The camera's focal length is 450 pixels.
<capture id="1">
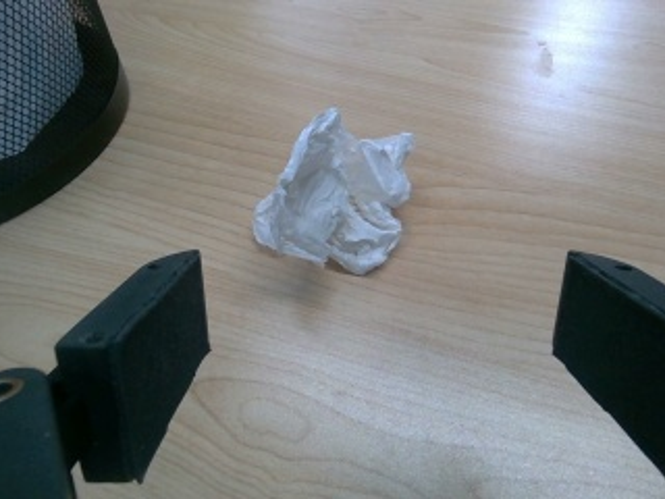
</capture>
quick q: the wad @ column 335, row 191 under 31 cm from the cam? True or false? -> True
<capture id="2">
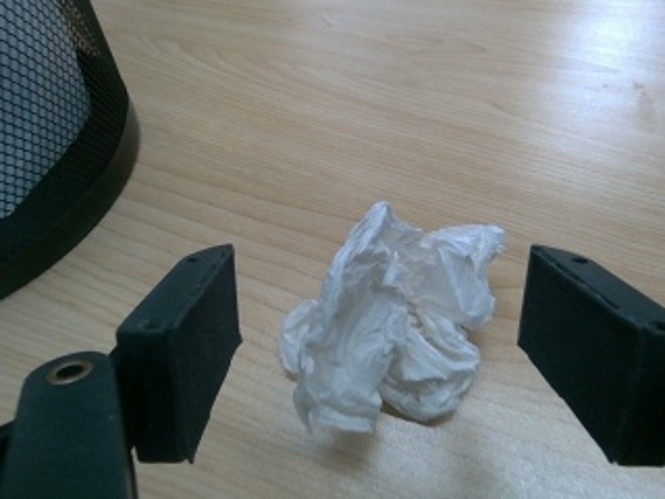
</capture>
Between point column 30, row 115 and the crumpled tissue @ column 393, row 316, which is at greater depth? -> Point column 30, row 115
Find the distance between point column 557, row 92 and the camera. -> About 23.0 cm
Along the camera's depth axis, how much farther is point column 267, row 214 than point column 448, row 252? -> About 5.8 cm
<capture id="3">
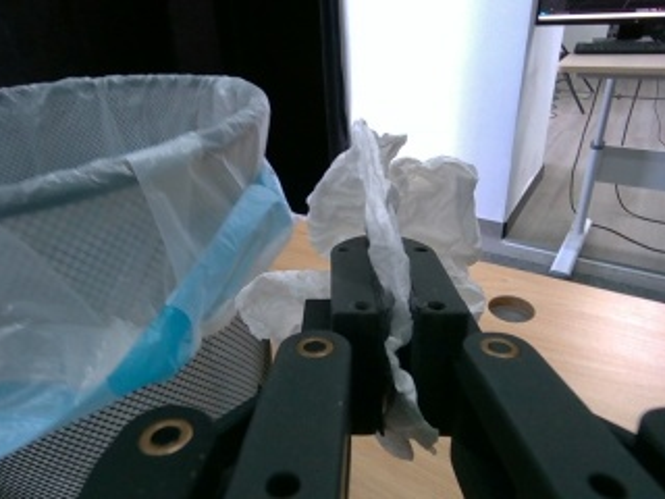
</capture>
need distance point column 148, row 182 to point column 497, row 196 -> About 181.0 cm
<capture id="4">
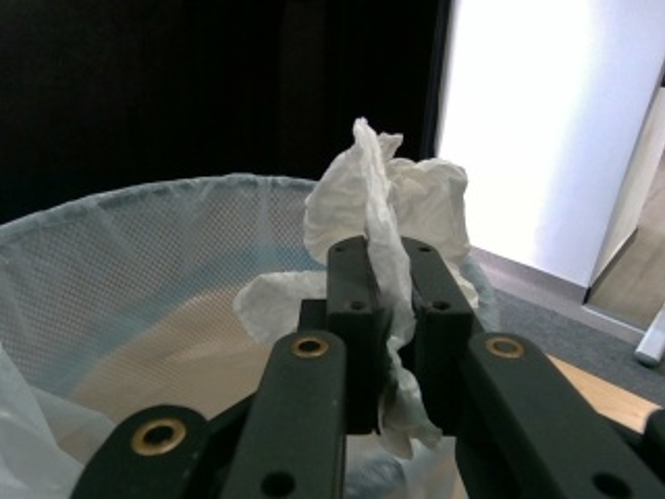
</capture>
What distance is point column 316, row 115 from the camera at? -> About 154.2 cm
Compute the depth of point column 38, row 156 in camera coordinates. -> About 112.8 cm
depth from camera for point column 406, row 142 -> About 148.5 cm
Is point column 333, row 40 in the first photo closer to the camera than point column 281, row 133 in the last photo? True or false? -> True
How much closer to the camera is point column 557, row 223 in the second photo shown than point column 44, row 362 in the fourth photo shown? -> 6.7 cm
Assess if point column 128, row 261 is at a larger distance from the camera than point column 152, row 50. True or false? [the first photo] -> False
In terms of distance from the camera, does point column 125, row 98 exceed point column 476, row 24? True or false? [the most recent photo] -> False
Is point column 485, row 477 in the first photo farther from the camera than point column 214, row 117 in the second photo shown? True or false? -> False
